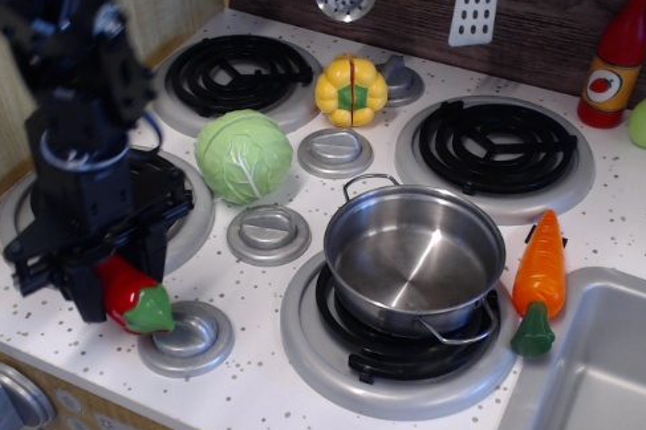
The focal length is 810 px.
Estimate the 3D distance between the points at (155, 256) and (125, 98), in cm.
11.1
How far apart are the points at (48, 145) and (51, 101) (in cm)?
2.6
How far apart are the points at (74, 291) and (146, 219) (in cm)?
5.3
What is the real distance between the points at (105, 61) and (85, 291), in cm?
13.6
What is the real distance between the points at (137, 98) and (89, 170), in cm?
3.9
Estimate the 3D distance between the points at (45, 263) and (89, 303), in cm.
3.4
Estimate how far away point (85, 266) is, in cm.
40.6
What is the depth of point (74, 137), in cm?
36.3
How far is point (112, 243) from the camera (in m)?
0.425
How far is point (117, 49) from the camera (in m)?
0.336
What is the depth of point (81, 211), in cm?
39.0
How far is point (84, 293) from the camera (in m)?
0.418
